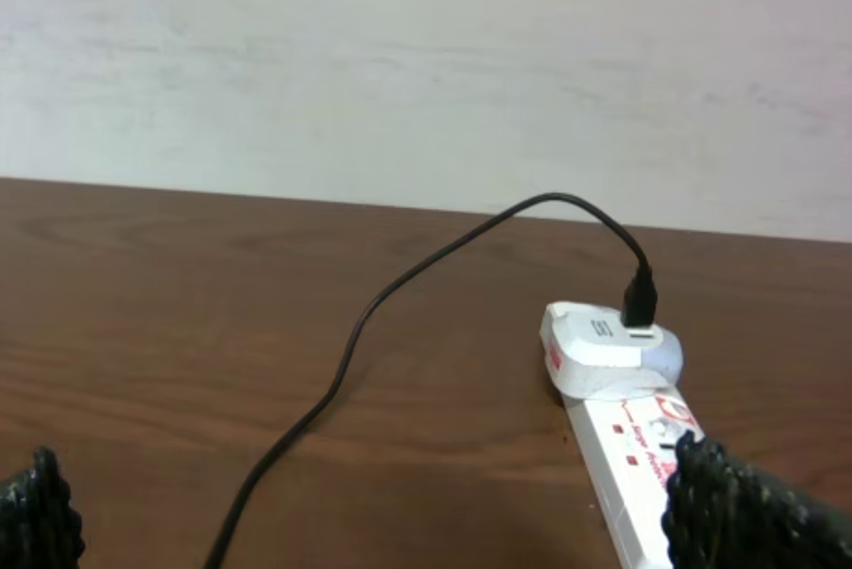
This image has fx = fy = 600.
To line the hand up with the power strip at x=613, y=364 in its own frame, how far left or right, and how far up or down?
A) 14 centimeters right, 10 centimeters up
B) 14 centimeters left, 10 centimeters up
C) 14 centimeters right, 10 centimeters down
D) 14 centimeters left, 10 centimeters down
C
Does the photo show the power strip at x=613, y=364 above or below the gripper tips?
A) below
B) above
B
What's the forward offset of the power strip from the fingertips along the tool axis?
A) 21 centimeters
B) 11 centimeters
A
